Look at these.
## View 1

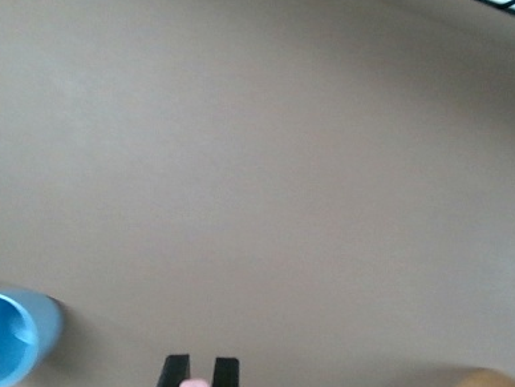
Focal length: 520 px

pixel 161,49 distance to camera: 53.1 cm
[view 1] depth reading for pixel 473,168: 54.0 cm
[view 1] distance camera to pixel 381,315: 52.5 cm
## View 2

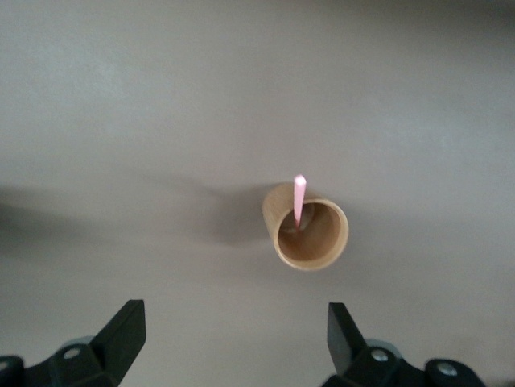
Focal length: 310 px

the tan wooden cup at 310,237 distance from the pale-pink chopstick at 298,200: 13.8 cm
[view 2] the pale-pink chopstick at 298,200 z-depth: 29.0 cm
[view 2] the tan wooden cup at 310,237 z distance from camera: 41.4 cm
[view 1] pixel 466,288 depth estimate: 53.1 cm
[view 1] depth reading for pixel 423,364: 52.4 cm
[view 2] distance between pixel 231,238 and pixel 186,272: 8.2 cm
